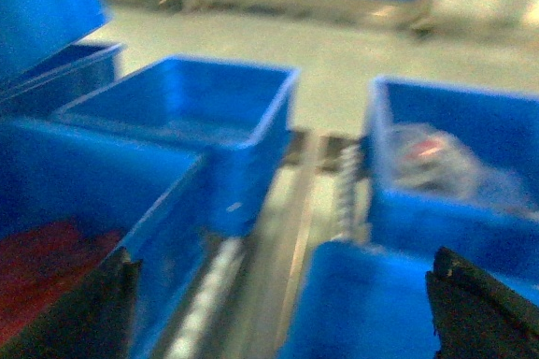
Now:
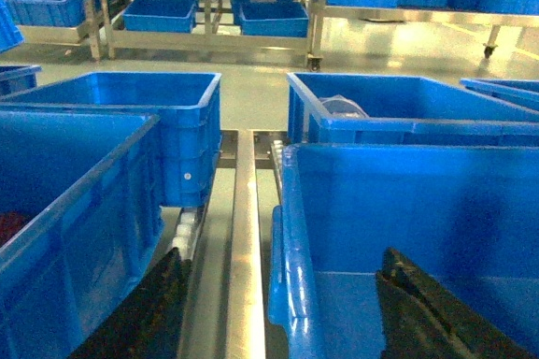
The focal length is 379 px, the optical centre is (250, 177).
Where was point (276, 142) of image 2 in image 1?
[348, 150]
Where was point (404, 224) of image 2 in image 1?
hidden
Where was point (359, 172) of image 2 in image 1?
[400, 284]
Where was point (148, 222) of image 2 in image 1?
[184, 264]
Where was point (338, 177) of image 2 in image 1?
[375, 284]
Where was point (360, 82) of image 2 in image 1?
[457, 97]
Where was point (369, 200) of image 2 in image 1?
[408, 312]
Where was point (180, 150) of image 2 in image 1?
[229, 184]
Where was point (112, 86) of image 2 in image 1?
[187, 73]
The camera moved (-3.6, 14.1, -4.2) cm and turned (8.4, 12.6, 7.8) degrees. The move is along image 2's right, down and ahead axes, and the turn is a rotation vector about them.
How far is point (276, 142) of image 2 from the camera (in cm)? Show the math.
Same point in image 1: (348, 150)
Lens distortion: small
Without the rotation = (348, 150) rotated by (-8.4, -12.6, -7.8) degrees = (262, 199)
Shift in y = 199 - 142 = 57 px
Pixels from centre = 199 - 177 = 22 px
Depth = (focal length * move down - pixels from centre * move ahead) / shift = (379 * 14.1 - 22 * (-4.2)) / 57 = (5343.9 - (-92.4)) / 57 = 5436.3 / 57 = 95.4 cm
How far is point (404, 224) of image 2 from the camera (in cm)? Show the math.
Same point in image 1: hidden, so can't triangulate
Depth by eye: about 41.7 cm
